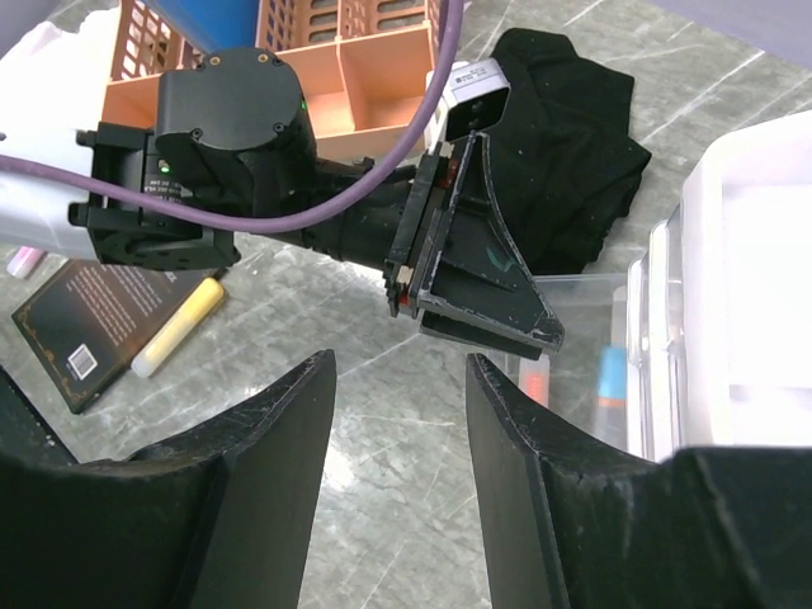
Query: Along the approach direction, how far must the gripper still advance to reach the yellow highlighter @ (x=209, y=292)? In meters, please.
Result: 0.235 meters.
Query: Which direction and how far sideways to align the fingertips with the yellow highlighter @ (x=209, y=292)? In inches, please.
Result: Left 7.8 inches.
